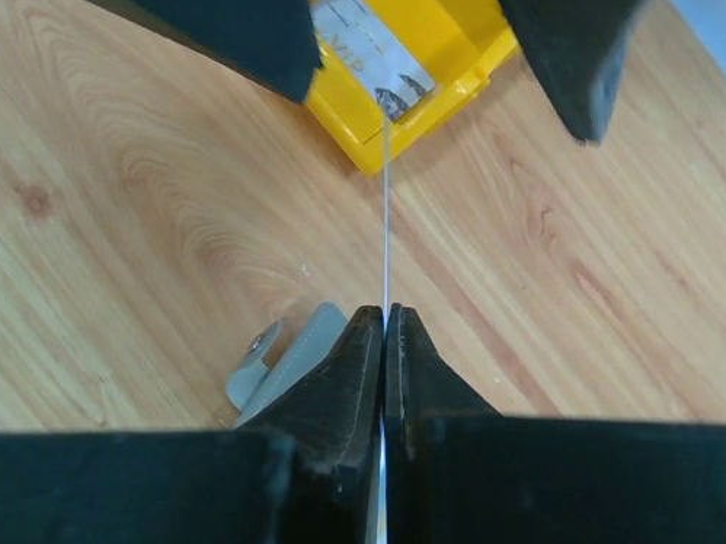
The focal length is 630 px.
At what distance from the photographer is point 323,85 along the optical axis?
31.6 cm

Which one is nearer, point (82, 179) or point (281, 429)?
point (281, 429)

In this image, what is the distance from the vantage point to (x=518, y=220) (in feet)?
1.320

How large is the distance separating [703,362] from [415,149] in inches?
10.35

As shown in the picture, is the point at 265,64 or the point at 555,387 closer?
the point at 265,64

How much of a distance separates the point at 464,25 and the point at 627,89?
17.6 cm

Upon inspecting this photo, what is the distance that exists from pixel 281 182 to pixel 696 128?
0.407 meters

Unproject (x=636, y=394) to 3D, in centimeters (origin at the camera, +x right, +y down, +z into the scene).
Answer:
(17.8, 8.0, 40.1)

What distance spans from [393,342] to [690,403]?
1.258 feet

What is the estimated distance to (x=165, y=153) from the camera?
30.7 centimetres

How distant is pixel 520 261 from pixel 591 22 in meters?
0.318

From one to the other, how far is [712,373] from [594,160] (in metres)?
0.176

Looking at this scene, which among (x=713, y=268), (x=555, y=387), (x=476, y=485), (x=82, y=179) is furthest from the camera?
(x=713, y=268)

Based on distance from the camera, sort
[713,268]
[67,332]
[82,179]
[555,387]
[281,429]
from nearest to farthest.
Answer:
[281,429]
[67,332]
[82,179]
[555,387]
[713,268]

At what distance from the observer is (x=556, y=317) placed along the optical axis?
1.281 feet

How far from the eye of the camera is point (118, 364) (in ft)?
0.880

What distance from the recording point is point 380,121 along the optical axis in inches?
12.51

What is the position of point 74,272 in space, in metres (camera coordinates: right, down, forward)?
(-0.123, 0.000, 0.271)

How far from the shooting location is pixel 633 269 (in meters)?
0.440

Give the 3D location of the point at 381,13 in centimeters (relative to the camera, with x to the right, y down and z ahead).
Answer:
(1.3, -16.8, 39.8)

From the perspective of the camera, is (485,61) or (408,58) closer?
(485,61)

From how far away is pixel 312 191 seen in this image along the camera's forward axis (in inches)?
13.31

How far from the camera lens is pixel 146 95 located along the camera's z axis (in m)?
0.312
